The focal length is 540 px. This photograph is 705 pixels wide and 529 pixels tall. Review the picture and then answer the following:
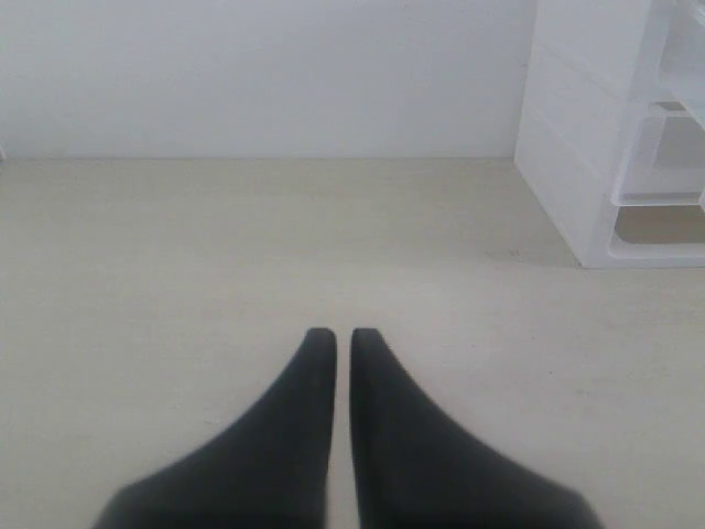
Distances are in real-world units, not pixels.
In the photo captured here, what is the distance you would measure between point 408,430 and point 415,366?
0.295 m

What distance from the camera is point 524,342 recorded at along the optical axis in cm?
37.6

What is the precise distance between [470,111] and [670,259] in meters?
0.272

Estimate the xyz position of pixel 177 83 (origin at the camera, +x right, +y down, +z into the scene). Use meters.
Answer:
(-0.192, -0.174, 0.607)

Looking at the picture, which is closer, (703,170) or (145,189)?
(703,170)

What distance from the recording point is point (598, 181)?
432mm

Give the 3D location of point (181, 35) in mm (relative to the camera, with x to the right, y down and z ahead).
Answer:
(-180, -217, 581)

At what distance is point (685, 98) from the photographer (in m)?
0.381

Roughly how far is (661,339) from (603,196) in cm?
11.5

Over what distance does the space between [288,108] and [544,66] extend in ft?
0.909

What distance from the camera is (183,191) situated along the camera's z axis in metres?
0.583

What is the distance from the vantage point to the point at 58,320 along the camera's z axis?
0.405m

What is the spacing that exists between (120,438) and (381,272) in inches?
8.83

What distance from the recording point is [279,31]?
0.579 metres

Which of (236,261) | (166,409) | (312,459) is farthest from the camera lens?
(236,261)

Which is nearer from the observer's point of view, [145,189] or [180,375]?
[180,375]

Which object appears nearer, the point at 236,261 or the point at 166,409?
the point at 166,409

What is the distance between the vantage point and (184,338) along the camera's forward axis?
38.5 cm

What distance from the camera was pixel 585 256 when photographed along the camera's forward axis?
45.0 cm

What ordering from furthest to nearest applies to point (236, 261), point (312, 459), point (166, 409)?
point (236, 261) > point (166, 409) > point (312, 459)

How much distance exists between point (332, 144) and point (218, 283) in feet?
0.876

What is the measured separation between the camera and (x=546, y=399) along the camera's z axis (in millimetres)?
333

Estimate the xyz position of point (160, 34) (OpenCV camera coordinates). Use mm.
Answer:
(-202, -218, 580)
